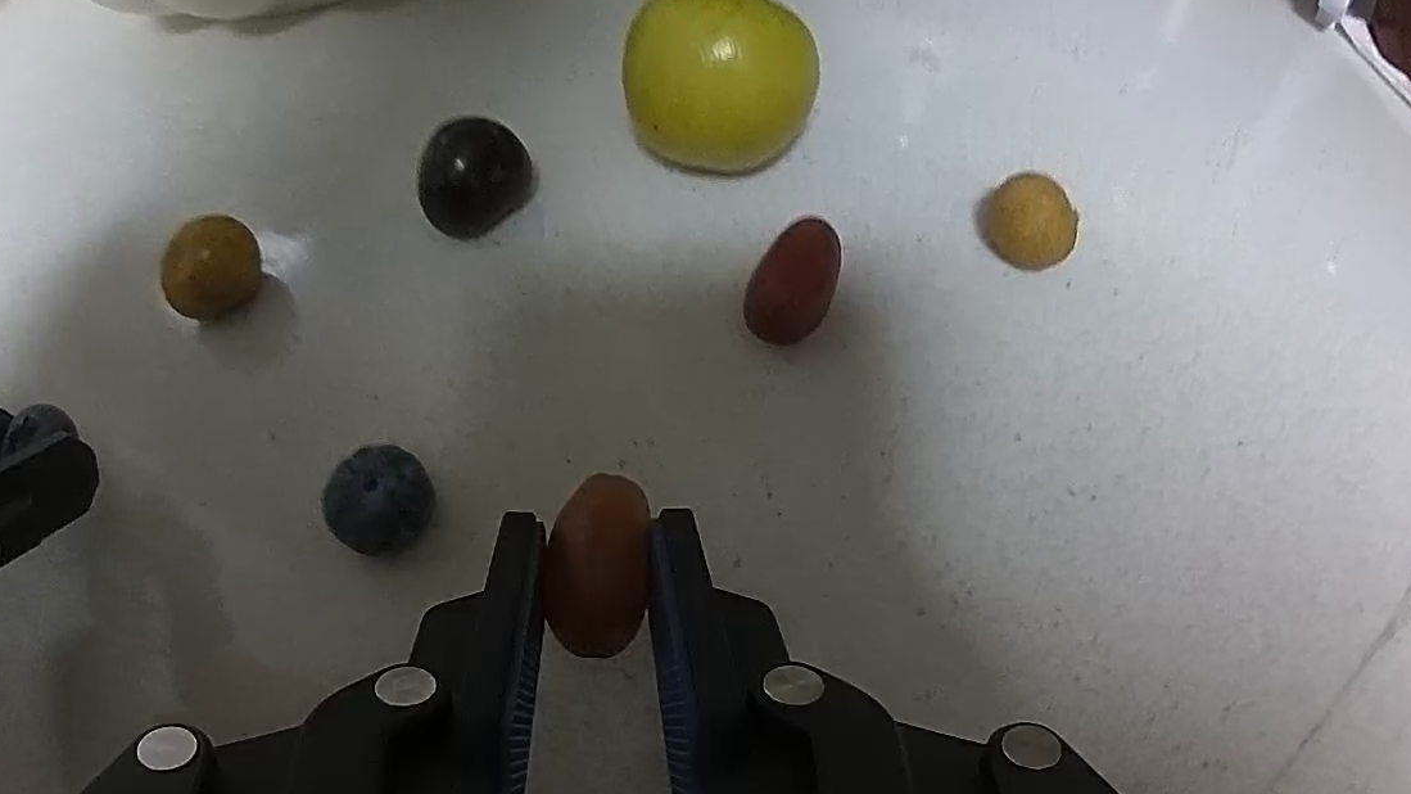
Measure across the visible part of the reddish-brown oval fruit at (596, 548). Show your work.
Actual size: about 2.9 cm
Edges: (594, 657), (598, 474)
Size in the image = sqrt((598 - 594)^2 + (657 - 474)^2) = 183 px
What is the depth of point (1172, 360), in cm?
15.6
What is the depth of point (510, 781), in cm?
7.5
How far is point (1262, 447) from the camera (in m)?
0.138
